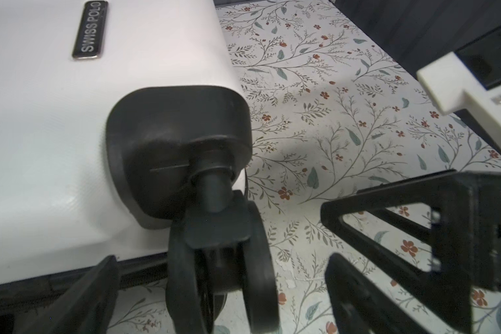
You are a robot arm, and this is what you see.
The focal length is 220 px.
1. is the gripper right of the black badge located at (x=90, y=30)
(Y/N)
Y
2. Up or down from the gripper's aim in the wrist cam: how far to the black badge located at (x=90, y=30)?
up by 8.4 centimetres
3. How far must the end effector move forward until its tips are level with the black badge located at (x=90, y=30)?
roughly 8.0 centimetres
